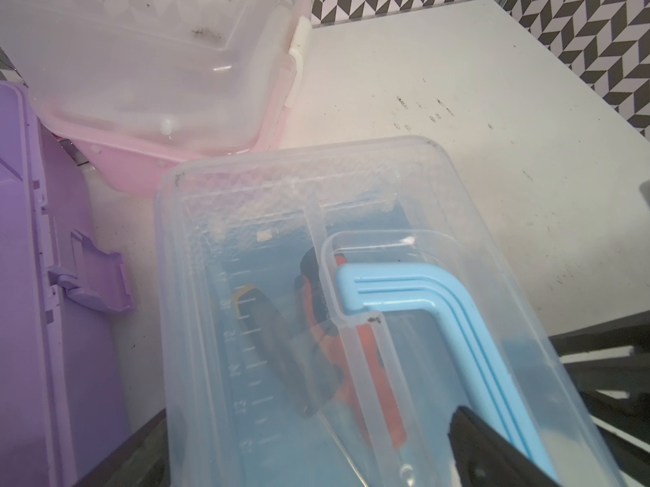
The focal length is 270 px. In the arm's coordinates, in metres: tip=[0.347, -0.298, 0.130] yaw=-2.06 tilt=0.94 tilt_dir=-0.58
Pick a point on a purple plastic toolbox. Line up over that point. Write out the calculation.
Purple plastic toolbox: pixel (18, 376)
Where the gripper would land: (277, 405)
Gap right in the image: about -0.180 m
Gap up in the image: about 0.019 m
Image right, in the arm's axes = (cos(yaw), sin(yaw)) = (cos(-2.06), sin(-2.06)) = (-0.470, -0.883)
Image up, in the arm's axes = (-sin(yaw), cos(yaw)) = (0.883, -0.470)
Move = gap right * image right + gap up * image up = -0.180 * (-0.470, -0.883) + 0.019 * (0.883, -0.470) = (0.101, 0.150) m
Goal = tip + move = (0.347, -0.298) + (0.101, 0.150) = (0.448, -0.148) m
Length of the move = sqrt(0.101^2 + 0.150^2) = 0.181 m
Lined up before the move (within 0.02 m)? 0.181 >= 0.02, so no
